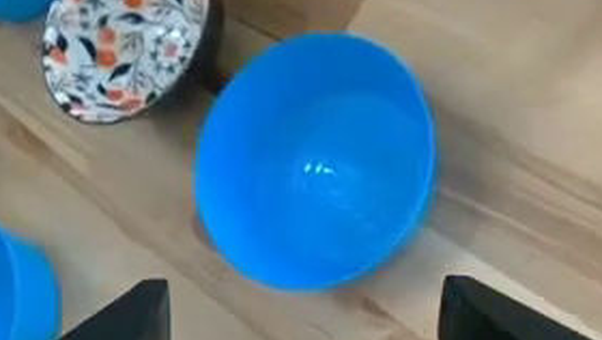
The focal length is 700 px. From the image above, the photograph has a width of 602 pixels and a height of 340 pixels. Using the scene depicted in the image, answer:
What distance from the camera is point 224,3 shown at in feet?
1.38

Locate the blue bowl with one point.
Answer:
[317, 186]

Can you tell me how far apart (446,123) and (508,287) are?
82 millimetres

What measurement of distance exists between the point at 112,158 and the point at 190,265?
0.312ft

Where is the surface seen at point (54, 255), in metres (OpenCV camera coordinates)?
(-0.160, 0.055, 0.438)

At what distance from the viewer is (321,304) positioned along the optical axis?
1.144 feet

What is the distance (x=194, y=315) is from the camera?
0.38 metres

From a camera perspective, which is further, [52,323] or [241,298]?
[52,323]

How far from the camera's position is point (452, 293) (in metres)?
0.10

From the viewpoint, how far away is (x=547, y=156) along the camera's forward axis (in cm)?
31.7

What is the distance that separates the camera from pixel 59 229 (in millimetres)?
443

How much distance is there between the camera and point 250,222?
347 millimetres

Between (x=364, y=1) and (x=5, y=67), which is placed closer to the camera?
(x=364, y=1)

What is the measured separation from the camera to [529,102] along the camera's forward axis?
0.33m

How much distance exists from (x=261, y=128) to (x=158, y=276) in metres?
0.11

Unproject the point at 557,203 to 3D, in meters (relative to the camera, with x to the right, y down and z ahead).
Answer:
(0.111, 0.015, 0.310)

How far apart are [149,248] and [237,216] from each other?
87 millimetres

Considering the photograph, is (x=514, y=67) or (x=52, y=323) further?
(x=52, y=323)
